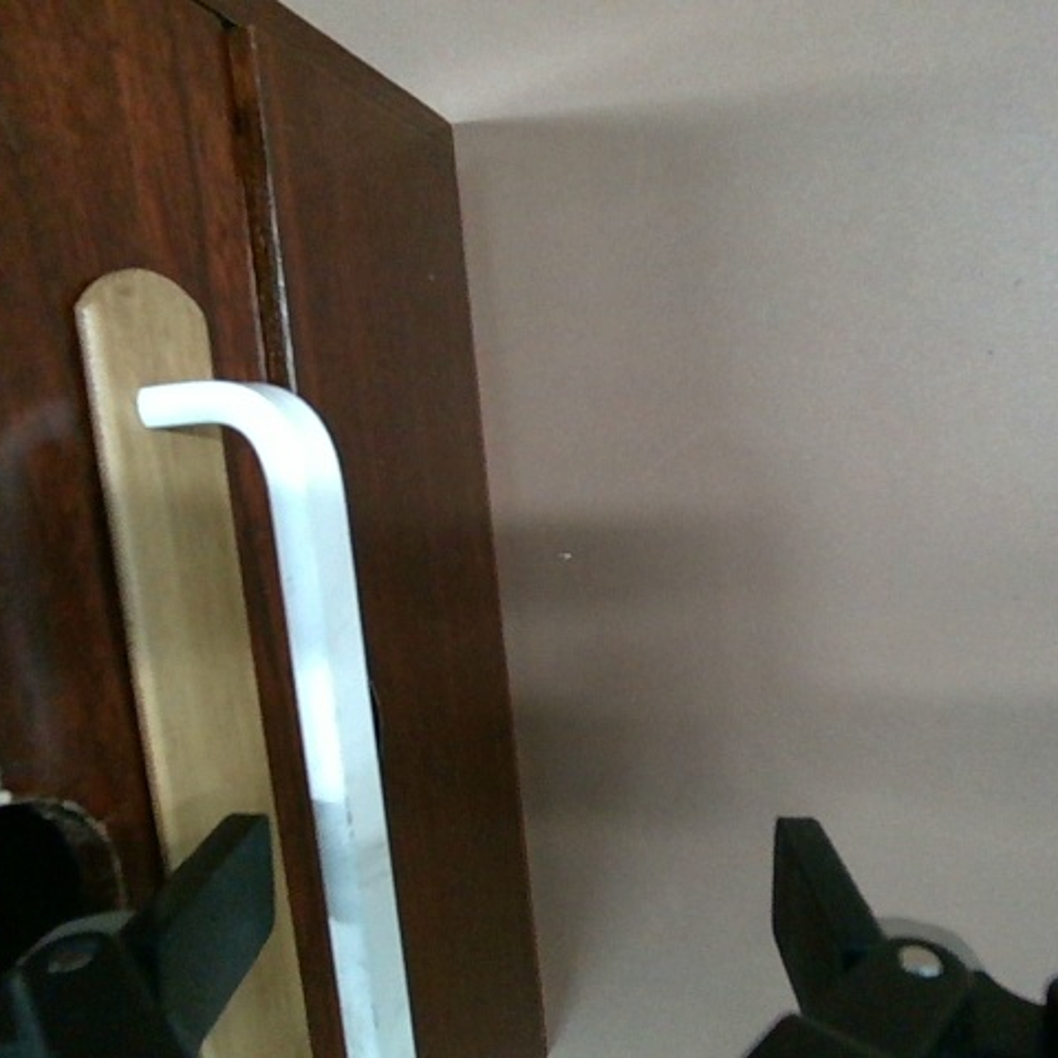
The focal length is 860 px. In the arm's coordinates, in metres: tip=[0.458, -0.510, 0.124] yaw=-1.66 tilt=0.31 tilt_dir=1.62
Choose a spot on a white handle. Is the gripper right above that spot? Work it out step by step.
White handle: at (287, 435)
Going straight down, the gripper lands at: (666, 668)
Error right in the image ≈ -0.031 m
Error up in the image ≈ 0.083 m
Image right, in the arm's axes = (cos(yaw), sin(yaw)) = (cos(-1.66), sin(-1.66)) = (-0.089, -0.996)
Image up, in the arm's axes = (-sin(yaw), cos(yaw)) = (0.996, -0.089)
Move = error right · image right + error up · image up = -0.031 · (-0.089, -0.996) + 0.083 · (0.996, -0.089) = (0.085, 0.023) m
New position = tip + move = (0.458, -0.510) + (0.085, 0.023) = (0.543, -0.487) m
Length of the move = √(0.085² + 0.023²) = 0.088 m
Lined up (within 0.02 m)? 0.088 ≥ 0.02, so no
